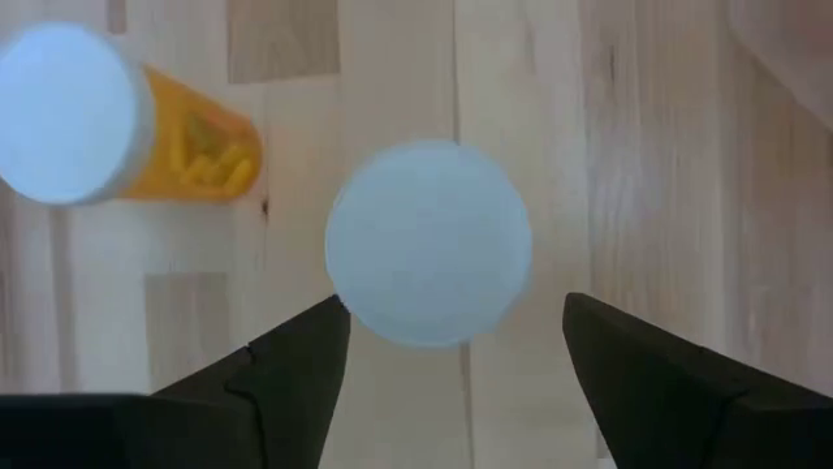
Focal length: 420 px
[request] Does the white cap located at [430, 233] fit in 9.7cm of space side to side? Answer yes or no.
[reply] Yes
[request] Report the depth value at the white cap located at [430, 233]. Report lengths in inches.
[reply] 3.5
